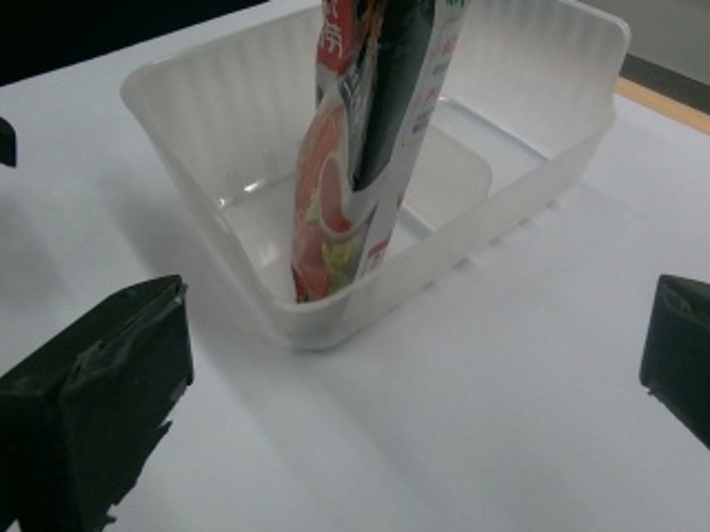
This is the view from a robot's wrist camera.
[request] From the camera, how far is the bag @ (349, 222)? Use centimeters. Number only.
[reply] 16.5
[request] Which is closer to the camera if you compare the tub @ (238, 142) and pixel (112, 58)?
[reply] tub @ (238, 142)
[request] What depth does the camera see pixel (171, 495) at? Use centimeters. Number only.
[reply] 19.6
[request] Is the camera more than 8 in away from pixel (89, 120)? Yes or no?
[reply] yes
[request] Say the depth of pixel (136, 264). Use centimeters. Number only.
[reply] 27.5
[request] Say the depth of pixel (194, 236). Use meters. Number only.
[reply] 0.287
